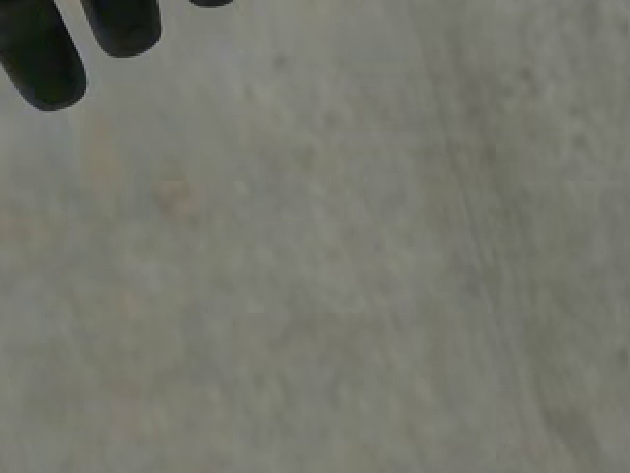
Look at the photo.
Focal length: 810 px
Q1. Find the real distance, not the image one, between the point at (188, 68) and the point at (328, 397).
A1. approximately 30.4 cm

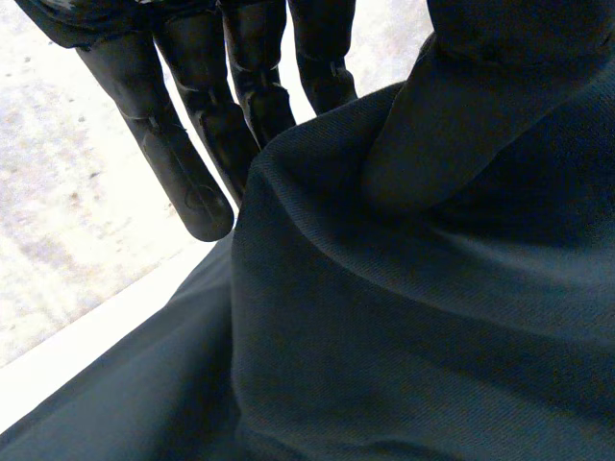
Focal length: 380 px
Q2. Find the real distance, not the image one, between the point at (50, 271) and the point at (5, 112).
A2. approximately 21.0 cm

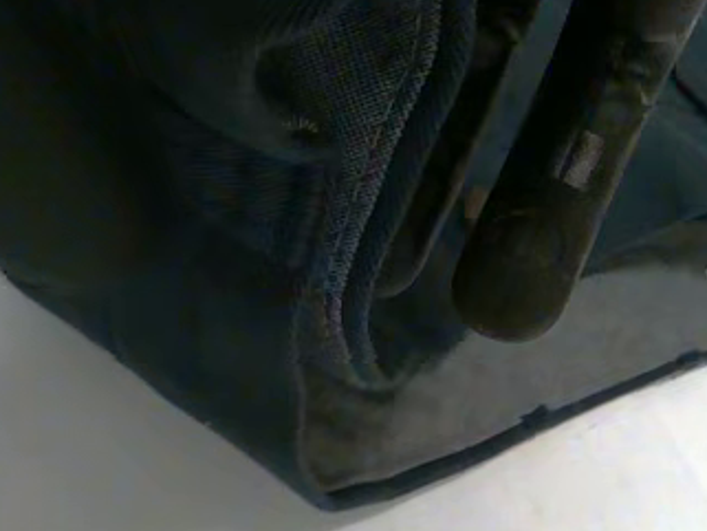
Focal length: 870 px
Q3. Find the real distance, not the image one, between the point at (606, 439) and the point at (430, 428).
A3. approximately 5.5 cm

